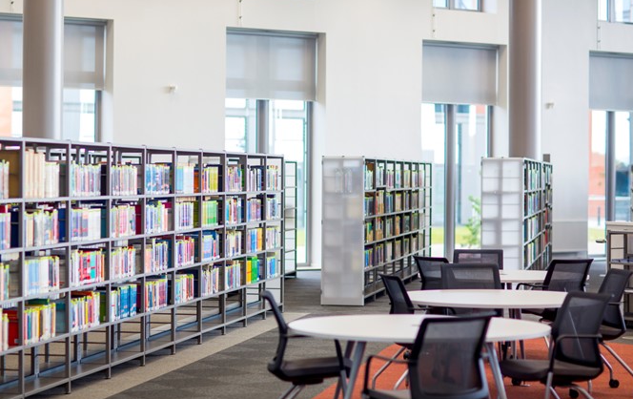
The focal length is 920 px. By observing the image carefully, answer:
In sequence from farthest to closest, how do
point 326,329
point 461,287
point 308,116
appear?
1. point 308,116
2. point 461,287
3. point 326,329

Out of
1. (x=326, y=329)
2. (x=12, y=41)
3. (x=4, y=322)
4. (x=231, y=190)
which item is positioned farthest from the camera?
(x=12, y=41)

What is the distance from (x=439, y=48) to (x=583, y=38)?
10.7 ft

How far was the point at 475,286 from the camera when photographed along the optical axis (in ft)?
25.2

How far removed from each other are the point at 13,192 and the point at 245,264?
14.3ft

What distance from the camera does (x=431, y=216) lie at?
1673 centimetres

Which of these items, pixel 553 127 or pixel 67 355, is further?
pixel 553 127

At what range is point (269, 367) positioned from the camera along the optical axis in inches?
205

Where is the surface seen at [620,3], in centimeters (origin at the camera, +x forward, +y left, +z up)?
(1973, -652, 420)

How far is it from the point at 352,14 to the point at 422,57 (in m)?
1.77

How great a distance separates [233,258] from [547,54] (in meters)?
10.9

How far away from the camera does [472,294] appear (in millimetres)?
7043

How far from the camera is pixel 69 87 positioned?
1477 centimetres

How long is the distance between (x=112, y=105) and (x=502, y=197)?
6.50 metres

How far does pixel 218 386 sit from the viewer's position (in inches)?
284

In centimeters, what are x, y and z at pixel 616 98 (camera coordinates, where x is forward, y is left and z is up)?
(1951, -636, 213)

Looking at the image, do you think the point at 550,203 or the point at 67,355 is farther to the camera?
the point at 550,203

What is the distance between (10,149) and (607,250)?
6702mm

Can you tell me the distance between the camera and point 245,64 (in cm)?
1624

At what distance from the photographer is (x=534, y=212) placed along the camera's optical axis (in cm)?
1398

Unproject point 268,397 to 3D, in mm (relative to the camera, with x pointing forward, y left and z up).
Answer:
(6787, 355, -1460)

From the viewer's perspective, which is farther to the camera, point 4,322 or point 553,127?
point 553,127

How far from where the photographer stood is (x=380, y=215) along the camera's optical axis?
41.9 feet
